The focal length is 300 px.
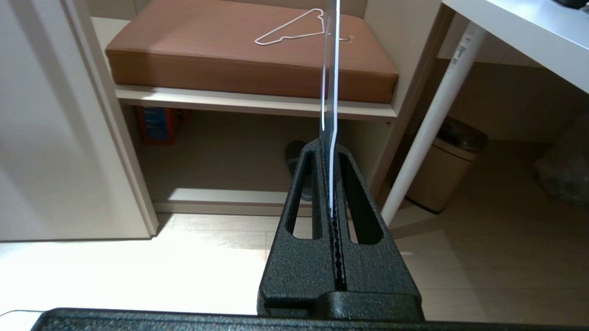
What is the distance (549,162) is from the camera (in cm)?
130.7

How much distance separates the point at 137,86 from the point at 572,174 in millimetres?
1638

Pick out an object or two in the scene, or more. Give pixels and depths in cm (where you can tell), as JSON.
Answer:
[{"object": "bin", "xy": [441, 169], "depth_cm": 99.9}, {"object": "sign", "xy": [331, 69]}]

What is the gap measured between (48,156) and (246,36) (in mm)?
550

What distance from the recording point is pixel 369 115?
75.5 cm

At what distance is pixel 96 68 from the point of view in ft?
1.81

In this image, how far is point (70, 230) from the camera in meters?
0.83

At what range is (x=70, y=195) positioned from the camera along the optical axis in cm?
74.1

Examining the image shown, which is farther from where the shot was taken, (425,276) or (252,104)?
(425,276)

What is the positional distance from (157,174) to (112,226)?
0.762 feet

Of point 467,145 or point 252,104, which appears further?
point 467,145

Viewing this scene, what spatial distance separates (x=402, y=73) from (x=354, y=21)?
0.38 meters

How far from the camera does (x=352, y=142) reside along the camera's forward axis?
111.8cm

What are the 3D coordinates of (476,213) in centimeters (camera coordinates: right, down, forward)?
(70.0, 17.9, 113.3)

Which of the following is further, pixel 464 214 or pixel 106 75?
pixel 464 214

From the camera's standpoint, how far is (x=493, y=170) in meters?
1.33

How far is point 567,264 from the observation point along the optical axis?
3.329 feet

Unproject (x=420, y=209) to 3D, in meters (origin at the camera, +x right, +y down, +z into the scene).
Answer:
(0.471, 0.161, 1.109)
